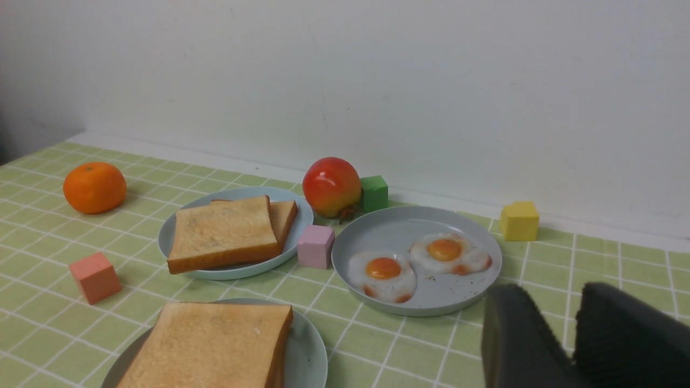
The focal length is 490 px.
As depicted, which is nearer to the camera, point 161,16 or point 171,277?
point 171,277

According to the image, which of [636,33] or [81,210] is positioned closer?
[636,33]

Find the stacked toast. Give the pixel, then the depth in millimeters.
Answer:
(207, 345), 403 millimeters

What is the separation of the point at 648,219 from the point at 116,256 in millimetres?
634

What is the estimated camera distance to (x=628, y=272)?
1.717 ft

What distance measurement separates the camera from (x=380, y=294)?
0.499m

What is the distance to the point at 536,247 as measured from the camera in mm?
568

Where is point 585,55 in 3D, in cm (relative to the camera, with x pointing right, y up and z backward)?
(24.4, 15.7, -52.3)

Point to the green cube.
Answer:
(373, 193)

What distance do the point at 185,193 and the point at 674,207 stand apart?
63.4 centimetres

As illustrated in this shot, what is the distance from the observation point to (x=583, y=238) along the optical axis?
1.904 ft

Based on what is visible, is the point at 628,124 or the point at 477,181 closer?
the point at 628,124

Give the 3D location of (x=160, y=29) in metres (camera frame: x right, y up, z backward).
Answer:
(-0.294, 0.263, -0.743)

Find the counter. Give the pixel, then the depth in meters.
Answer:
[620,269], 0.528 meters

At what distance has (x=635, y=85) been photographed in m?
0.517

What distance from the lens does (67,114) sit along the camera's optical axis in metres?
0.940

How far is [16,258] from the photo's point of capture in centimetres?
59.6

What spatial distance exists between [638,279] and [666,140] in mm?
154

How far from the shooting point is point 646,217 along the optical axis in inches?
22.74

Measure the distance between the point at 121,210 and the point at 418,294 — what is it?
1.437ft
